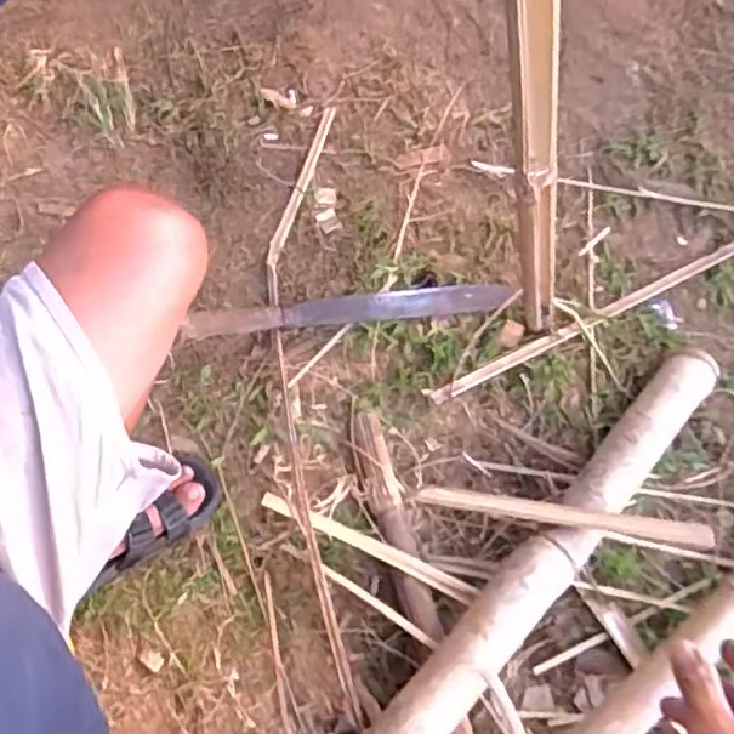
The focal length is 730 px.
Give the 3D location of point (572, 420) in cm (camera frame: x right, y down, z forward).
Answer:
(25.1, 6.5, 95.6)

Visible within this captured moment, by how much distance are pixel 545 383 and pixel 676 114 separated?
0.552 meters

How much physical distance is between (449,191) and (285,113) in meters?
0.274

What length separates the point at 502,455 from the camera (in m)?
0.942

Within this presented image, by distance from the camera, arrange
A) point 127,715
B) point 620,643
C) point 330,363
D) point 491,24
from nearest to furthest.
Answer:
point 127,715 → point 620,643 → point 330,363 → point 491,24

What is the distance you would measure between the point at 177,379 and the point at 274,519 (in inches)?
8.53

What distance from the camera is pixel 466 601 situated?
827 millimetres

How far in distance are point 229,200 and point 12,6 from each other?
0.503m

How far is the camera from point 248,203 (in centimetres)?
100.9

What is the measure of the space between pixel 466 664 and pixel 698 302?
619 millimetres

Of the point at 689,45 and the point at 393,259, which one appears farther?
the point at 689,45

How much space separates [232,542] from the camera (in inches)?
33.16

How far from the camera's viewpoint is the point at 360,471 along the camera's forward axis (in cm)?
86.6

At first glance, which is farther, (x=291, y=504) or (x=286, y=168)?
(x=286, y=168)

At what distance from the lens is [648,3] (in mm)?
1294

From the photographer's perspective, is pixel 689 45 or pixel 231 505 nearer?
pixel 231 505

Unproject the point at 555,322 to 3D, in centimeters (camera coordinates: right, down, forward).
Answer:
(24.1, -6.0, 99.5)

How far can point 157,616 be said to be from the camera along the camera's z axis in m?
0.790

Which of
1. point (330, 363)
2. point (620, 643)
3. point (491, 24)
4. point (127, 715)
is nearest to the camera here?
point (127, 715)

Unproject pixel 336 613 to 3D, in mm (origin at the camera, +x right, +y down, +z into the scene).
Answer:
(-37, 275, 831)

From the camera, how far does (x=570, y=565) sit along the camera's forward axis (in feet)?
2.692

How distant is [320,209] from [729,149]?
661 millimetres

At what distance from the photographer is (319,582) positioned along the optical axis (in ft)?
2.698
